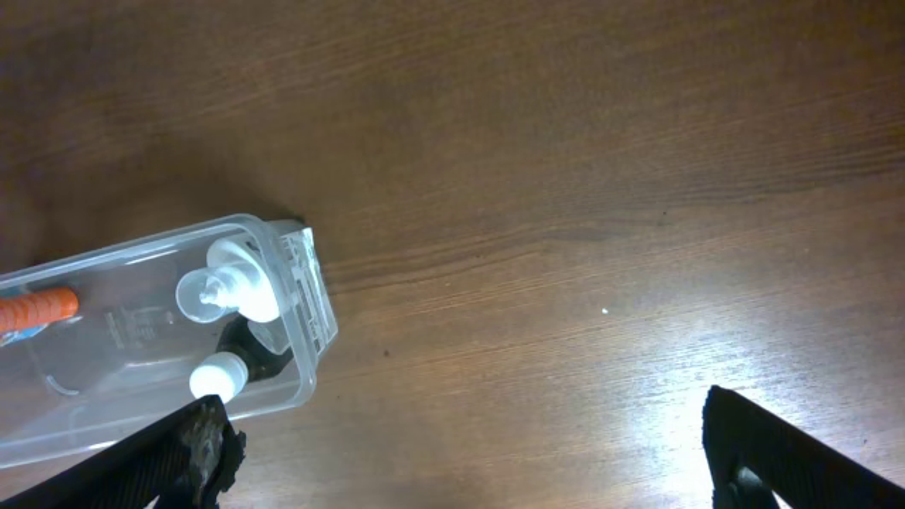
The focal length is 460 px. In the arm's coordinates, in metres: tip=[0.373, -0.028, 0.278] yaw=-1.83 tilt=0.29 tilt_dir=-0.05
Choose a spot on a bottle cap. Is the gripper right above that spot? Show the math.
Bottle cap: at (218, 376)
Where the gripper would land: (472, 245)
Offset right in the image ≈ -0.157 m
Offset up in the image ≈ -0.071 m
Image right, in the arm's axes = (cos(yaw), sin(yaw)) = (cos(-1.83), sin(-1.83)) = (-0.256, -0.967)
Image up, in the arm's axes = (-sin(yaw), cos(yaw)) = (0.967, -0.256)
Move = offset right * image right + offset up * image up = -0.157 * (-0.256, -0.967) + (-0.071) * (0.967, -0.256) = (-0.028, 0.170) m
New position = tip + move = (0.373, -0.028) + (-0.028, 0.170) = (0.345, 0.142) m
Distance to move = sqrt((-0.028)^2 + 0.170^2) = 0.172 m
Lined up (within 0.02 m)? 0.172 >= 0.02, so no
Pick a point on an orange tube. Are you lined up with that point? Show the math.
Orange tube: at (30, 310)
Where the gripper would land: (472, 245)
Offset right in the image ≈ -0.356 m
Offset up in the image ≈ -0.052 m
Image right, in the arm's axes = (cos(yaw), sin(yaw)) = (cos(-1.83), sin(-1.83)) = (-0.256, -0.967)
Image up, in the arm's axes = (-sin(yaw), cos(yaw)) = (0.967, -0.256)
Move = offset right * image right + offset up * image up = -0.356 * (-0.256, -0.967) + (-0.052) * (0.967, -0.256) = (0.041, 0.358) m
New position = tip + move = (0.373, -0.028) + (0.041, 0.358) = (0.414, 0.330) m
Distance to move = sqrt(0.041^2 + 0.358^2) = 0.360 m
Lined up (within 0.02 m)? 0.360 >= 0.02, so no
